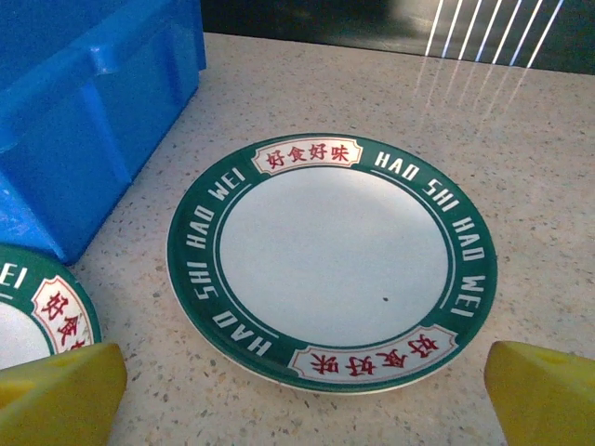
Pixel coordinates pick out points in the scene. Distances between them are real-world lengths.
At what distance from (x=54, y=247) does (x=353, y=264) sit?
0.161 metres

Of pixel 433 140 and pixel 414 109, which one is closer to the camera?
pixel 433 140

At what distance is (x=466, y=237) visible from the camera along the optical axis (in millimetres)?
211

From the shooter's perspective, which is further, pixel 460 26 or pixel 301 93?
pixel 460 26

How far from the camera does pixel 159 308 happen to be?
190mm

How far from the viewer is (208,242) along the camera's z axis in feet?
0.676

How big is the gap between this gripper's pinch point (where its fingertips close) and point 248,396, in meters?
0.085

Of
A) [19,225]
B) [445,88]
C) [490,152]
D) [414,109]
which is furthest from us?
[445,88]

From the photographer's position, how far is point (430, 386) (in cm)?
16.9

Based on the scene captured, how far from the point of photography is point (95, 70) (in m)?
0.177

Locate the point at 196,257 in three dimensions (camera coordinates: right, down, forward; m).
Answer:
(-0.055, 0.017, 0.196)

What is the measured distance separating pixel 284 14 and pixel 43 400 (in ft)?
1.414

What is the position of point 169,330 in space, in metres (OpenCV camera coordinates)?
(-0.065, 0.052, 0.182)

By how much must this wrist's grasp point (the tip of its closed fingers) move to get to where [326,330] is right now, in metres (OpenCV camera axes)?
(0.013, 0.018, 0.090)

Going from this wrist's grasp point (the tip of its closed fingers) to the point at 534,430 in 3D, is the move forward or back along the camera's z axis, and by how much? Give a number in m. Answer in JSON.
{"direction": "back", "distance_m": 0.018}

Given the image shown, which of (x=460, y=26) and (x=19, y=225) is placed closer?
(x=19, y=225)

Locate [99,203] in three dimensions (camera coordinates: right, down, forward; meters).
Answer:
(-0.121, -0.014, 0.218)

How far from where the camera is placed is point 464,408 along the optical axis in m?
0.163

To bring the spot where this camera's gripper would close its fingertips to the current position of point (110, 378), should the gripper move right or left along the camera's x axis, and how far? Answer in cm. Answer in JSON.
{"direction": "left", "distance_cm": 4.7}

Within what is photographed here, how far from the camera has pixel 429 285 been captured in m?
0.198

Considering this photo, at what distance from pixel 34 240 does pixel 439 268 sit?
0.215 m

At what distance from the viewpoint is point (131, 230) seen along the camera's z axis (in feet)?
0.735

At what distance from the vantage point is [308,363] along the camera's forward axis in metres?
0.161

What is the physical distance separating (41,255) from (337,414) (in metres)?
0.168

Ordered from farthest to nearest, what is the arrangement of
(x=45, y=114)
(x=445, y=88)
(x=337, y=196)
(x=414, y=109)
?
(x=445, y=88), (x=414, y=109), (x=337, y=196), (x=45, y=114)

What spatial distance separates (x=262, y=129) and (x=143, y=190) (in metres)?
0.108

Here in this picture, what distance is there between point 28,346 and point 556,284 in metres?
0.278
